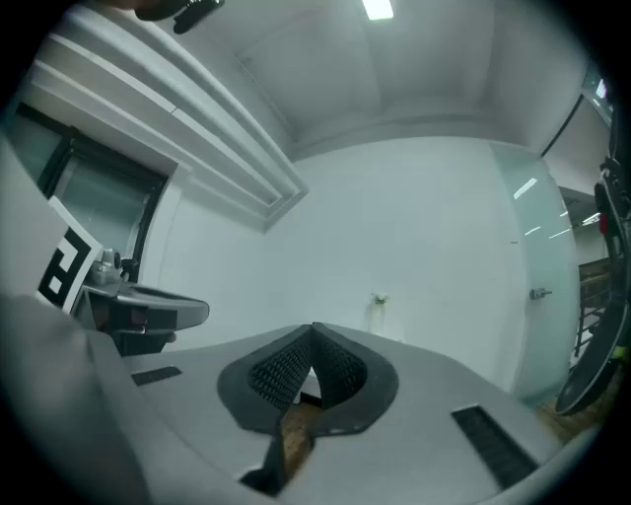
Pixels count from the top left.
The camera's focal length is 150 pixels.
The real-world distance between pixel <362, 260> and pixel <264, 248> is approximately 0.96 meters.
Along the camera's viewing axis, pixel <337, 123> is 1.65 meters out.
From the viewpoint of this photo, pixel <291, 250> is 1.36 meters away.
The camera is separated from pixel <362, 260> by 1.10 meters.
